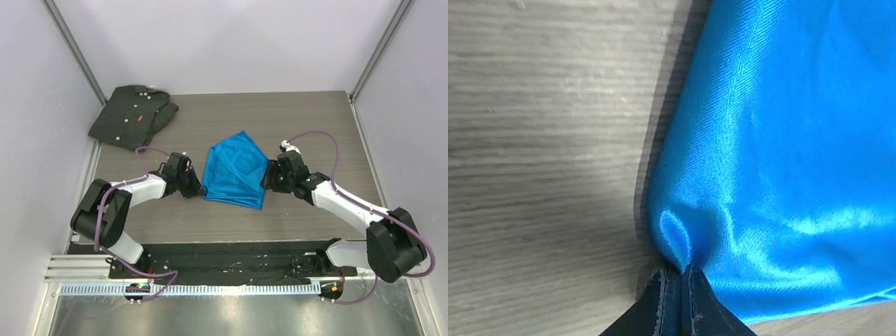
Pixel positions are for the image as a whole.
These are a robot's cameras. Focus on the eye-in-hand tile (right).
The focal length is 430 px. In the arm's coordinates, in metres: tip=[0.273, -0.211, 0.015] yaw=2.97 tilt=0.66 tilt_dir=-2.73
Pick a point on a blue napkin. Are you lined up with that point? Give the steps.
Blue napkin: at (819, 122)
Where the gripper would land if it went straight down: (669, 267)
Gap right in the picture ≈ 0.063 m
Gap up in the picture ≈ 0.043 m
Picture right, in the arm's axes = (cos(yaw), sin(yaw)) = (cos(2.97), sin(2.97)) = (-0.985, 0.171)
Picture up, in the arm's axes = (-sin(yaw), cos(yaw)) = (-0.171, -0.985)
Move = gap right * picture right + gap up * picture up = 0.063 * (-0.985, 0.171) + 0.043 * (-0.171, -0.985) = (-0.069, -0.032) m
Goal = tip + move = (0.273, -0.211) + (-0.069, -0.032) = (0.204, -0.243) m
Distance to move = sqrt((-0.069)^2 + (-0.032)^2) = 0.076 m
Lined up (within 0.02 m)? 0.076 >= 0.02, so no
